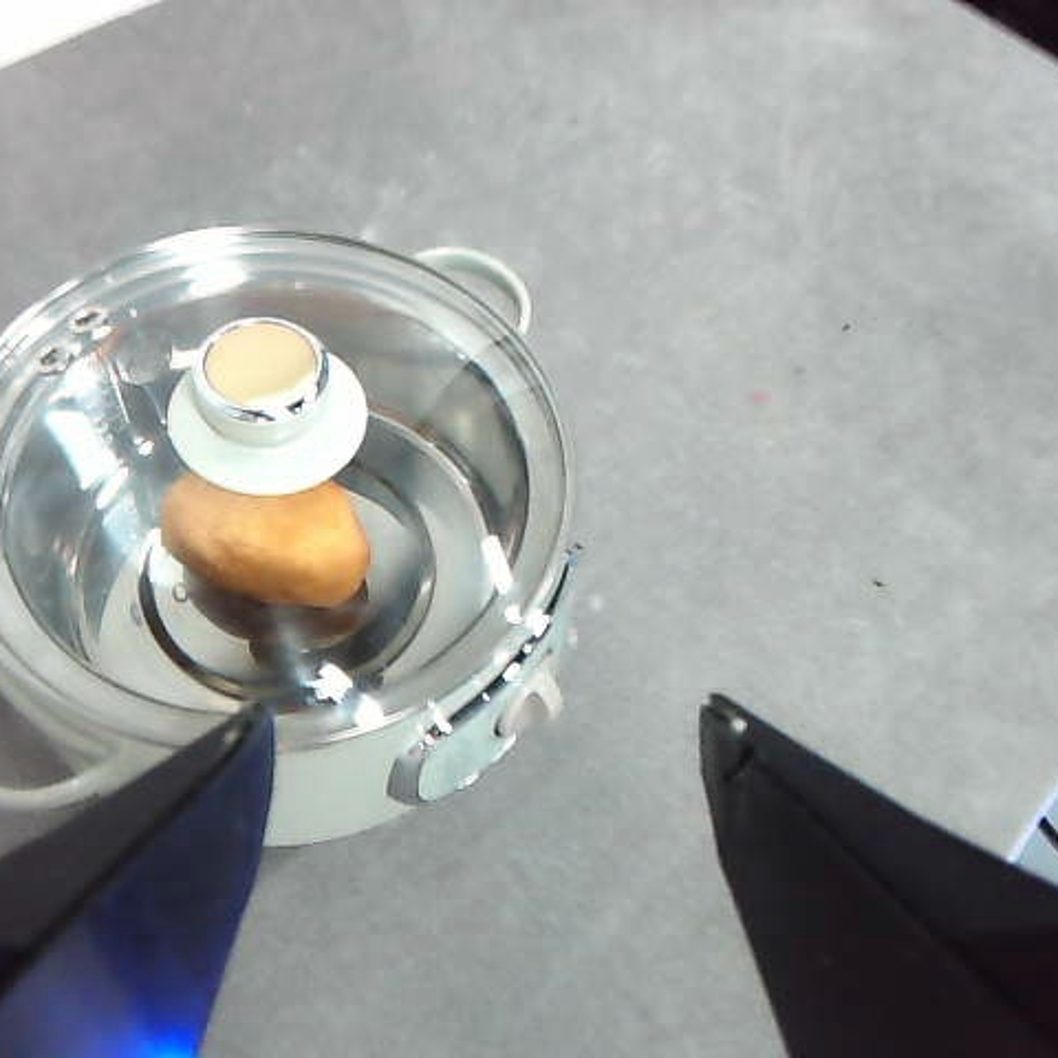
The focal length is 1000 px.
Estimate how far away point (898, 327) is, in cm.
64.8
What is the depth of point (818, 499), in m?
0.57
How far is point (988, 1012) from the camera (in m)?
0.07
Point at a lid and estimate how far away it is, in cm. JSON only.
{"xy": [258, 362], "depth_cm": 34.5}
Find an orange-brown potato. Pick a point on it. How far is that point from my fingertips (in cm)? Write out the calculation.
Where the fingertips would meet: pixel (486, 732), depth: about 13.3 cm
Orange-brown potato: pixel (292, 549), depth: about 41.9 cm
Ahead = object depth - fingertip depth = 41.9 - 13.3 = 28.6 cm
Right of the fingertips: about -8.2 cm
Down from the fingertips: about -1.9 cm
Straight-line distance = sqrt(ahead^2 + right^2 + down^2) = sqrt(28.6^2 + (-8.2)^2 + (-1.9)^2) = 29.8 cm
